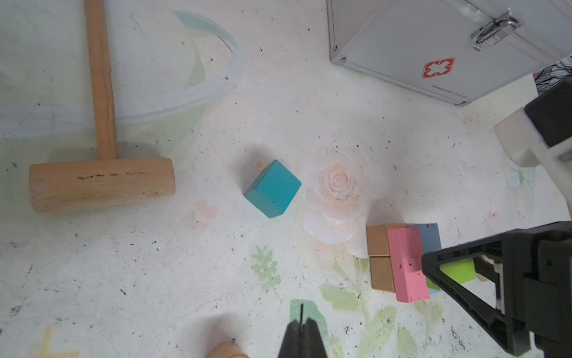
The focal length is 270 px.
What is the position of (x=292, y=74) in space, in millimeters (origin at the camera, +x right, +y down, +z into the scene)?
(7, -101, 283)

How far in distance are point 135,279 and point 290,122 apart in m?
0.18

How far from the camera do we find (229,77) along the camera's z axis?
252 millimetres

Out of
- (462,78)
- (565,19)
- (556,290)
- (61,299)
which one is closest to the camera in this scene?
(556,290)

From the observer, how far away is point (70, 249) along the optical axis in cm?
17.8

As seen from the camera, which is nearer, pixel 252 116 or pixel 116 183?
pixel 116 183

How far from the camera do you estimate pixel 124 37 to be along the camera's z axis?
0.727 feet

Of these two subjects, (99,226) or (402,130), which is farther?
(402,130)

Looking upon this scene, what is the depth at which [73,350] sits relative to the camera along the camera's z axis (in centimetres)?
16.7

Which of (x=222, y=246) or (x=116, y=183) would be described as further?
(x=222, y=246)

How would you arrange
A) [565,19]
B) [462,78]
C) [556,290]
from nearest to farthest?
[556,290]
[565,19]
[462,78]

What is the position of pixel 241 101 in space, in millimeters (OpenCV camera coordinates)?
(-39, -66, 252)

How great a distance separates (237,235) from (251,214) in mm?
20

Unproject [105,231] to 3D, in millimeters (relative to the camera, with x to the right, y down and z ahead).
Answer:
(-119, 33, 187)

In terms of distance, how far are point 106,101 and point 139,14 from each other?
0.281 feet

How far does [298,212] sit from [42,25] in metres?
0.23

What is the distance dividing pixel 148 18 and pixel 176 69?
0.147 ft

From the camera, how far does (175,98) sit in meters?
0.23

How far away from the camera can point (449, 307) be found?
1.002 ft

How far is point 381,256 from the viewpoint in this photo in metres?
0.26

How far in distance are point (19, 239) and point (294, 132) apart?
20.7cm

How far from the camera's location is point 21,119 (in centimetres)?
18.3

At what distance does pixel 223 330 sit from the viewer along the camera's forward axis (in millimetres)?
202
